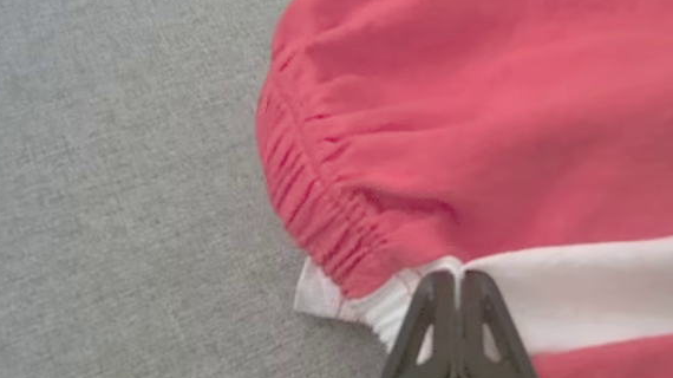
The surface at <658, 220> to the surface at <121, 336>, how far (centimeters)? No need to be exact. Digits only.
13
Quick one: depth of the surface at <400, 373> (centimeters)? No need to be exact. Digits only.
8
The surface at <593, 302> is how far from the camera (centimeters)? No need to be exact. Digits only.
11
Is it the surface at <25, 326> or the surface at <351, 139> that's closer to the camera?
surface at <351, 139>
